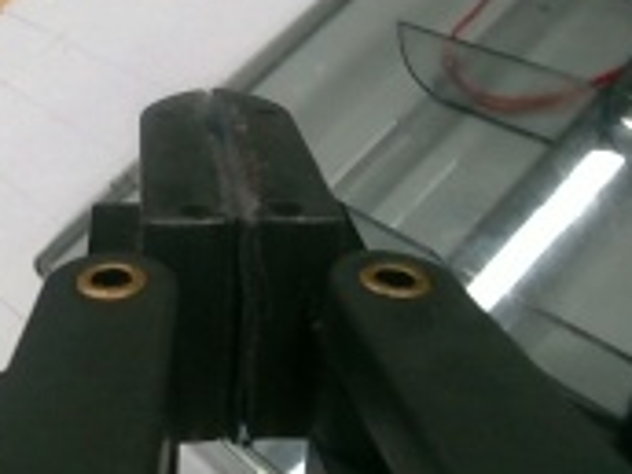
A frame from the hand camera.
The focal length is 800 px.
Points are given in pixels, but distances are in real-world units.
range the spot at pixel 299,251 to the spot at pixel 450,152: 14.1 centimeters.
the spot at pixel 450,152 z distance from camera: 22.6 centimeters.
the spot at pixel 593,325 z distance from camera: 18.7 centimeters.
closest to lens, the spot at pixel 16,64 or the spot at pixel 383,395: The spot at pixel 383,395.
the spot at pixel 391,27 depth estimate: 22.6 centimeters.
